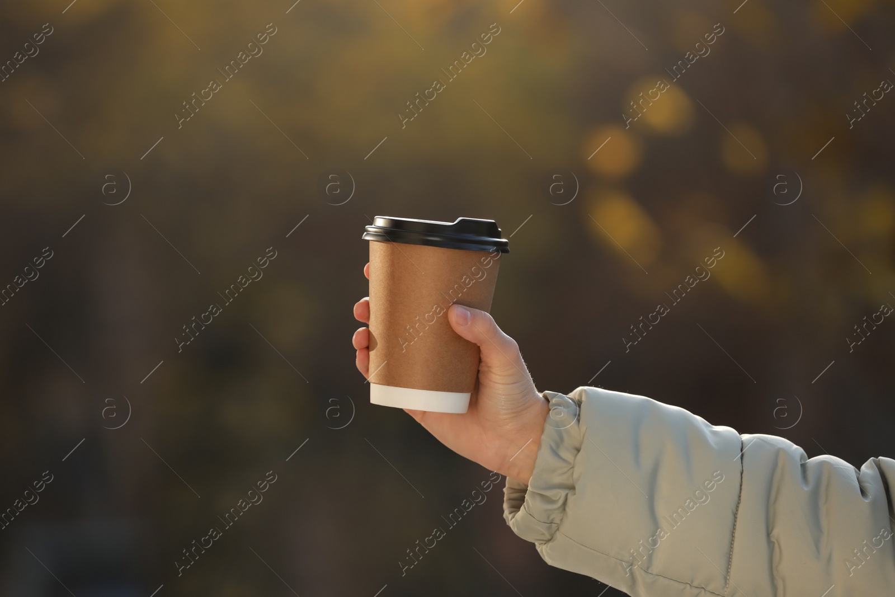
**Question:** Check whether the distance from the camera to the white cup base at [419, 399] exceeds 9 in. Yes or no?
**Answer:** yes

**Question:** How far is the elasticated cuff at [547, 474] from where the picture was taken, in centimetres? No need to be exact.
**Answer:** 56 cm

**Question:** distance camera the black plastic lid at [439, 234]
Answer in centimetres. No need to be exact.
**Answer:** 54 cm

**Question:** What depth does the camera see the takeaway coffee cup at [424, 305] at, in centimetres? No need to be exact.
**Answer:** 56 cm

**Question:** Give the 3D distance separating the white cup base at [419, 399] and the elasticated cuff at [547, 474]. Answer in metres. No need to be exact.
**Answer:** 0.09 m

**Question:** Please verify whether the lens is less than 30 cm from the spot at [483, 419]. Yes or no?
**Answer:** no

